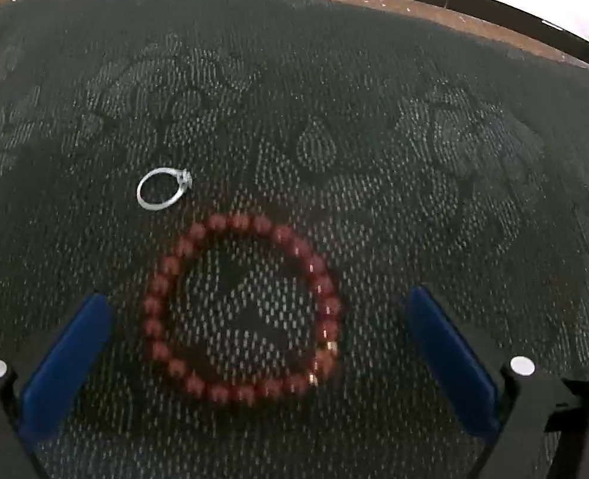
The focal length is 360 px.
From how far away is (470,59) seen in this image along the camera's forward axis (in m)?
0.197

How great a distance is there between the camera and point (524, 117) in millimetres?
175

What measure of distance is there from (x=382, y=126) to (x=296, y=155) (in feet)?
0.148

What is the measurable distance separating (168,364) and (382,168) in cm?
11.1

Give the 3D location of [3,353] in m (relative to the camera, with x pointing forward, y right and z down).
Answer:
(0.096, -0.103, 0.047)

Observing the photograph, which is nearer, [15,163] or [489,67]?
[15,163]

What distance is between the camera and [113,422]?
94 mm

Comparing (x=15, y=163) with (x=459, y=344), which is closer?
(x=459, y=344)

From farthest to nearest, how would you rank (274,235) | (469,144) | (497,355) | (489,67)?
(489,67) > (469,144) > (274,235) > (497,355)

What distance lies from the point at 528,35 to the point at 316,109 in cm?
155.5

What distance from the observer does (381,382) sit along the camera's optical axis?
108 millimetres

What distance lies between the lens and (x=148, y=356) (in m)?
0.105

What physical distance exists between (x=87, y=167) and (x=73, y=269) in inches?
1.91

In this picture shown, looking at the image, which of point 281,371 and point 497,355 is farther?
point 281,371

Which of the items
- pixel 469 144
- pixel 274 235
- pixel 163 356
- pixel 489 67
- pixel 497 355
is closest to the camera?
pixel 497 355

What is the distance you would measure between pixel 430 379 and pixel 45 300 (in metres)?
0.136

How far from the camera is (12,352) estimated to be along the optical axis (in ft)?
0.318

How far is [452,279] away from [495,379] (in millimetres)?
59

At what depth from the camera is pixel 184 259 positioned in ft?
0.396

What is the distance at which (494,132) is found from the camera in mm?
165

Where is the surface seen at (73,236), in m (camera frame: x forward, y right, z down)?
(0.121, -0.084, 0.001)

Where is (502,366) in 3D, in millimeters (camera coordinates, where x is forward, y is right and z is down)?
(75, 51, 33)

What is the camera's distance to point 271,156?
0.476 feet
